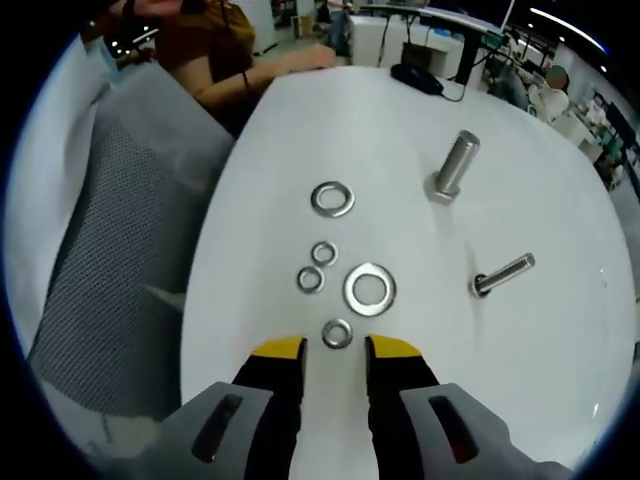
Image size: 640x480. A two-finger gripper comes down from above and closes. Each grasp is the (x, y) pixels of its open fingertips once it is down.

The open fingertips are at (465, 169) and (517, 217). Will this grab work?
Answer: No

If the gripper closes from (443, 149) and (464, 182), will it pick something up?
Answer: Yes

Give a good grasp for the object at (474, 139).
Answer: [[428, 145], [482, 190]]

